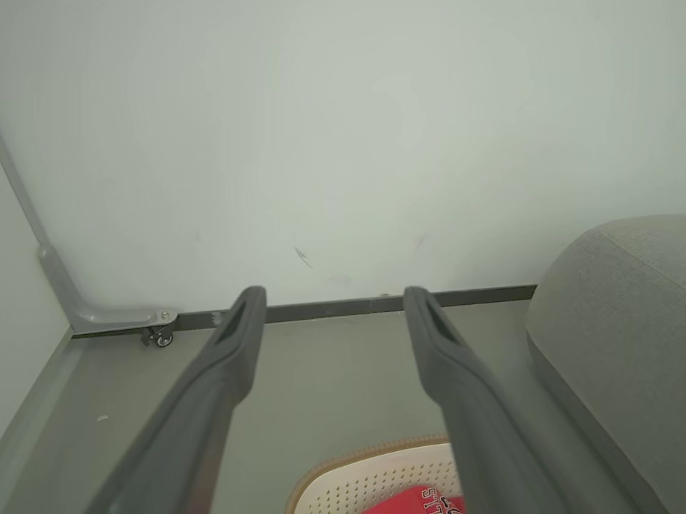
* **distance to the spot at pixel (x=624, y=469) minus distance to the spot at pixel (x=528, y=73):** -7.0 in
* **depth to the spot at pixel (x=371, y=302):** 34.5 in
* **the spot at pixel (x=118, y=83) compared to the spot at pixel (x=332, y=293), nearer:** The spot at pixel (x=118, y=83)
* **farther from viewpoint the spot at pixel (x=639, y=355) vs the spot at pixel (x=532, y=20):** The spot at pixel (x=532, y=20)
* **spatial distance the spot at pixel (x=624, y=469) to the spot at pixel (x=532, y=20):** 29.1 in
